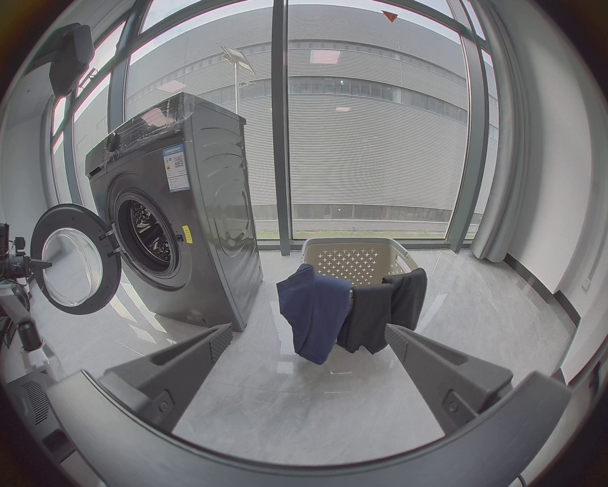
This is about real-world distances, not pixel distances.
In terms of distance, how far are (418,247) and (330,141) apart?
1093 millimetres

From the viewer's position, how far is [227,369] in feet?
1.608

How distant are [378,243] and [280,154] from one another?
70.5 centimetres

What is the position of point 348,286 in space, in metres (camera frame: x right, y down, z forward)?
(0.114, 0.111, 0.404)

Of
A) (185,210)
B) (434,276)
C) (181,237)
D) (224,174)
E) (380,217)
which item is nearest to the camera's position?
(185,210)

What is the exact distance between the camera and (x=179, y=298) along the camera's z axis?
0.542 m

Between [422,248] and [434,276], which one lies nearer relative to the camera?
[434,276]

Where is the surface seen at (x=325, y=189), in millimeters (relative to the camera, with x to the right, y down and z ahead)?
(149, -379, 1121)

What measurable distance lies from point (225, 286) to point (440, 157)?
1.593m

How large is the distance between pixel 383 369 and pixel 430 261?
959 mm

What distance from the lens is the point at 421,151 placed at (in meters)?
0.943

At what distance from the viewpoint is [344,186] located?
1109mm

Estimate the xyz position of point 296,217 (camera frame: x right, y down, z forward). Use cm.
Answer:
(-5.4, -19.3, 122.7)

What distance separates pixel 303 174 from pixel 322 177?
0.127m

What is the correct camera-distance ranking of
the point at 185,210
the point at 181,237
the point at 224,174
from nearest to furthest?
the point at 185,210 < the point at 181,237 < the point at 224,174

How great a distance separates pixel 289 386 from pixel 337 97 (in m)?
1.480

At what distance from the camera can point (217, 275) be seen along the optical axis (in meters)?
0.467

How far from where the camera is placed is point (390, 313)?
0.435 m

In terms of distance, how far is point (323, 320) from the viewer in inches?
17.01

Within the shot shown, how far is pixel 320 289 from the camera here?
1.346 ft

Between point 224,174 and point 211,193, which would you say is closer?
point 211,193

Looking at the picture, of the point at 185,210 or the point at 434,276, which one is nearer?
the point at 185,210

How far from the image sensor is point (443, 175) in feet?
3.305
